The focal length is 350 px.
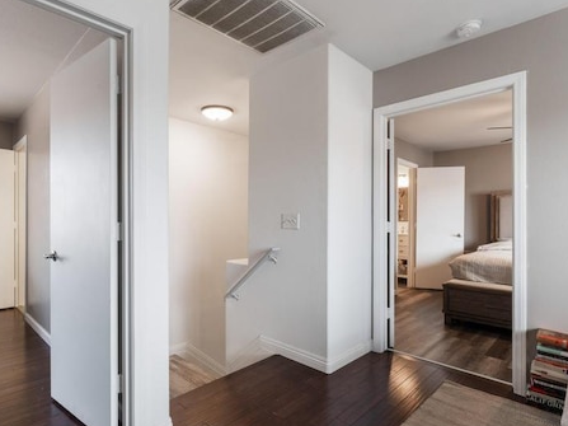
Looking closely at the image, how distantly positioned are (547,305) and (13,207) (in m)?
5.51

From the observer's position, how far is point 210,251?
15.4 ft

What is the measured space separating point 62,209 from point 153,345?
3.39 ft

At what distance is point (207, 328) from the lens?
4514 millimetres

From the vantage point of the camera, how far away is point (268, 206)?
2.96 metres

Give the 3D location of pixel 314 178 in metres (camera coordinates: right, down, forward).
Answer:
(0.22, -0.25, 2.65)

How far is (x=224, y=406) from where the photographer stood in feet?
6.72

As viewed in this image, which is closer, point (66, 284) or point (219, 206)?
point (66, 284)

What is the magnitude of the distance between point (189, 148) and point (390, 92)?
2577mm

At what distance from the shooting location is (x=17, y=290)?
4199 millimetres

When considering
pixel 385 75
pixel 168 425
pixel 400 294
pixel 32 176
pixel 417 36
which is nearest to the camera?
pixel 168 425

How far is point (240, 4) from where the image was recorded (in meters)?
2.08

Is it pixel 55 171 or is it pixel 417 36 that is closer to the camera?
pixel 55 171

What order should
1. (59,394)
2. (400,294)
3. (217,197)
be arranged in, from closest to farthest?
(59,394), (217,197), (400,294)

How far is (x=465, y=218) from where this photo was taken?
6.48 metres

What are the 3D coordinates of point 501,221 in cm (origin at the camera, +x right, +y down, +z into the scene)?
(359, 16, 610)

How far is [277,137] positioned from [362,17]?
3.39ft

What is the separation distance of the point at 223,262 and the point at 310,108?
2807 millimetres

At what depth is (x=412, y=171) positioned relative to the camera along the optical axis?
21.0 ft

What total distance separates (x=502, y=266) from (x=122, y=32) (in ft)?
13.7

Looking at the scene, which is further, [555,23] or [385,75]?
[385,75]

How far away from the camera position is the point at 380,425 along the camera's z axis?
1.94 metres

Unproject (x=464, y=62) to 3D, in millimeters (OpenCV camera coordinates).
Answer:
(1283, -1075, 2649)
